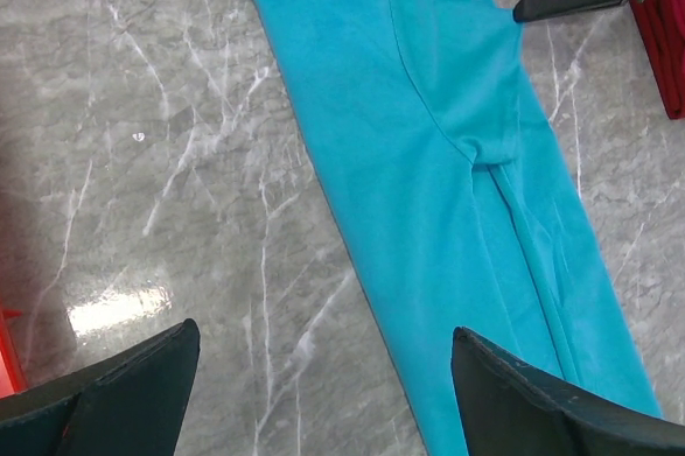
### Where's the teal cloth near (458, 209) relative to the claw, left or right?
right

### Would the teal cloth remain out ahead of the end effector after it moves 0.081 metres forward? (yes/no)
yes

